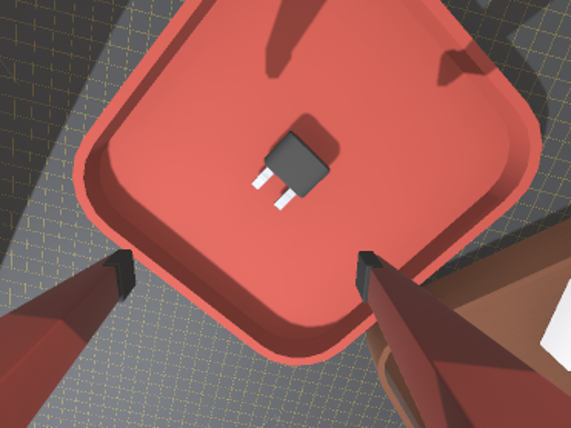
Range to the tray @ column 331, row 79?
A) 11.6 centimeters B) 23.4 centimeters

B

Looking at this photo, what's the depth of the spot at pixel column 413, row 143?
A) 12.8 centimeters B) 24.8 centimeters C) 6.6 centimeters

B

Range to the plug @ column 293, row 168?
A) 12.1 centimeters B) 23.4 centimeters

B

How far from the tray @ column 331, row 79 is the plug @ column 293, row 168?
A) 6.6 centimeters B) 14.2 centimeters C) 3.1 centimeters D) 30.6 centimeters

A

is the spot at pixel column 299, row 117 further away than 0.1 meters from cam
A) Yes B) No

A

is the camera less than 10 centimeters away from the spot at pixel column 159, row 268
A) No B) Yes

A

